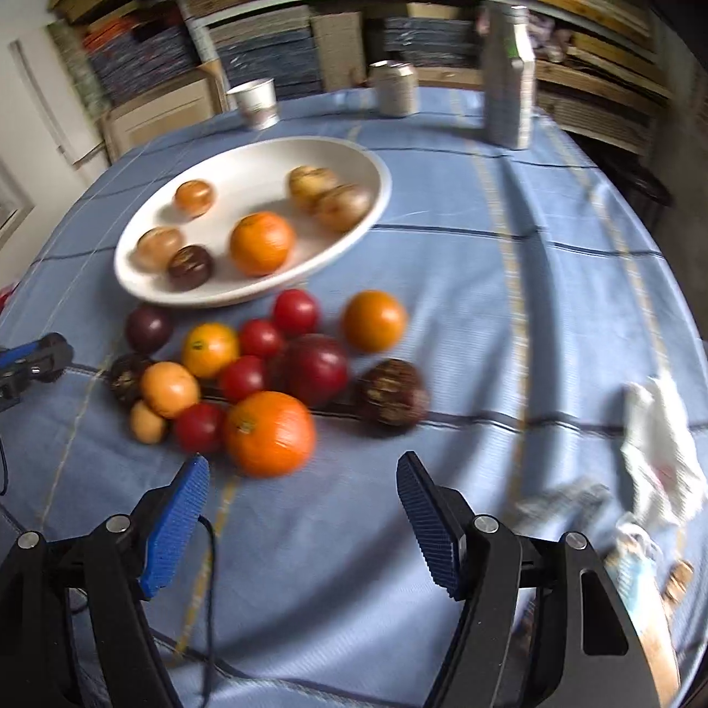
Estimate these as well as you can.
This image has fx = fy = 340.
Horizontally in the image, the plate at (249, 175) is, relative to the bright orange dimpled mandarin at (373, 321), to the left.
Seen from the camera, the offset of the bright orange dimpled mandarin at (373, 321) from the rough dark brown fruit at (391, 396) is 0.6 cm to the left, 4.0 cm up and 1.5 cm forward.
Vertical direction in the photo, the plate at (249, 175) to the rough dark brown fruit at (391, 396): down.
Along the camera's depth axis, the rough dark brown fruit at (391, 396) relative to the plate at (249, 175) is closer.
